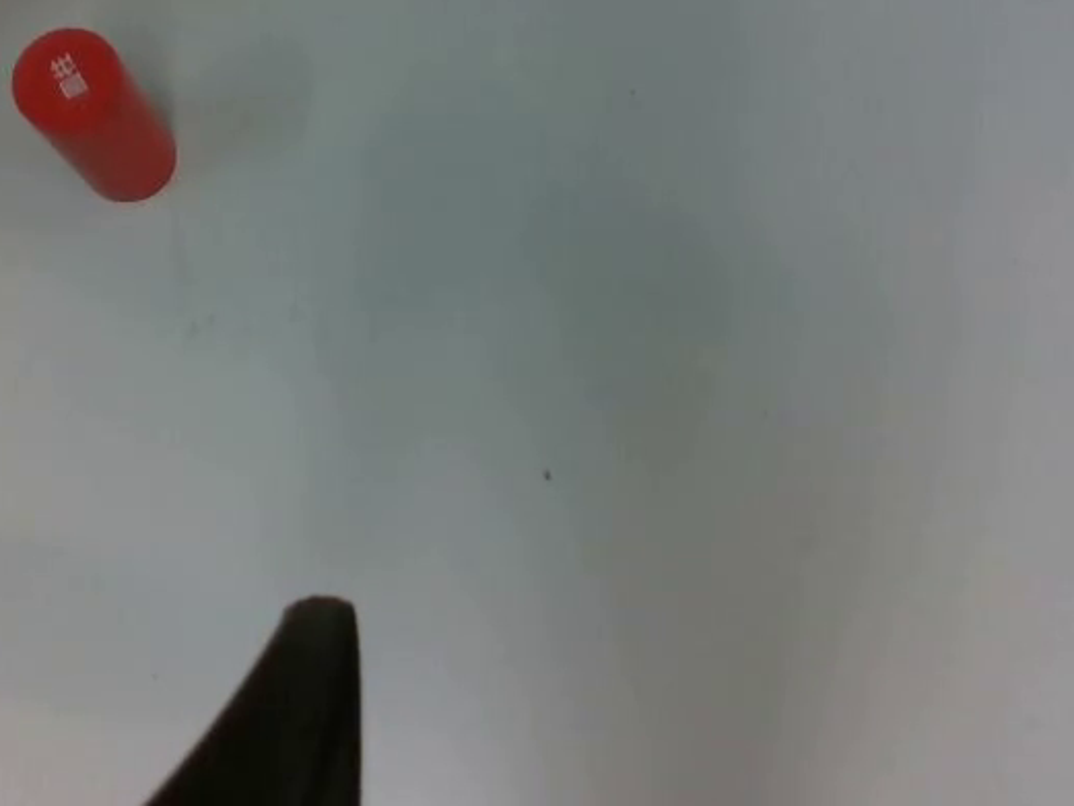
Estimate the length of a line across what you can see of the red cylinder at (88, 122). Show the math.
Actual size ≈ 2.8 cm
Edges: (58, 151), (133, 81)
Size in pixels = √((133 - 58)² + (151 - 81)²) = 103 px
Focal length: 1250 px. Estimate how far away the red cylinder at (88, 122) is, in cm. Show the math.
Distance = focal length × actual size / size in pixels = 1250 × 2.8 / 103 = 34.0 cm
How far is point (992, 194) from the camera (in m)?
0.38
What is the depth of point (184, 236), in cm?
38.3
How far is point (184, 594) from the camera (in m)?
0.36
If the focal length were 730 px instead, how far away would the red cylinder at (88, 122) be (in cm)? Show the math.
Distance = focal length × actual size / size in pixels = 730 × 2.8 / 103 = 19.8 cm
